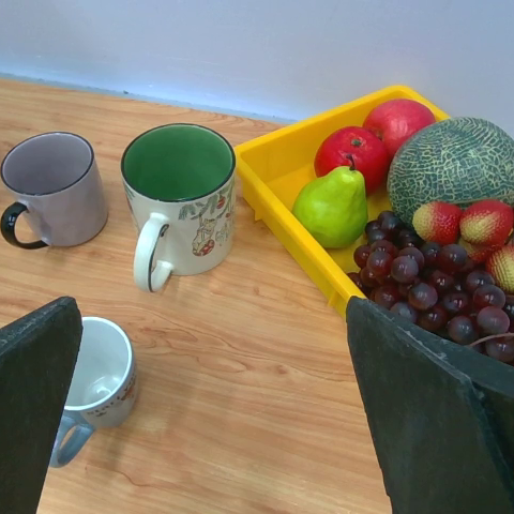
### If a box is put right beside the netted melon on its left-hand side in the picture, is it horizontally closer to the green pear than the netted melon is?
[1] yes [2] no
[1] yes

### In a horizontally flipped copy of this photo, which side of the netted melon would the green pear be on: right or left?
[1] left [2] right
[2] right

